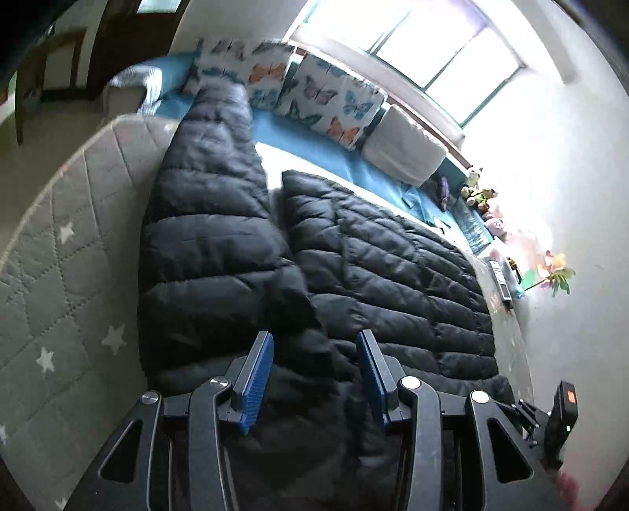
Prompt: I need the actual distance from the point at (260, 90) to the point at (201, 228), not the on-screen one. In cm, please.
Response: 158 centimetres

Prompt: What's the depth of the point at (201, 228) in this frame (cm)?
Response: 13 centimetres

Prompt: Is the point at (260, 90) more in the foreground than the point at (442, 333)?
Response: no

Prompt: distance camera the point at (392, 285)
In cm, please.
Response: 29 centimetres

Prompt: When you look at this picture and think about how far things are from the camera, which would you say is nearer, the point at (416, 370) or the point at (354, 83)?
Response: the point at (416, 370)

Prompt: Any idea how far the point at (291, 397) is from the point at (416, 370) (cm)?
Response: 18 centimetres

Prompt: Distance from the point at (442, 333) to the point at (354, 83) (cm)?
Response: 160 centimetres

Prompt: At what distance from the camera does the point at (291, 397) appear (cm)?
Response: 12 centimetres

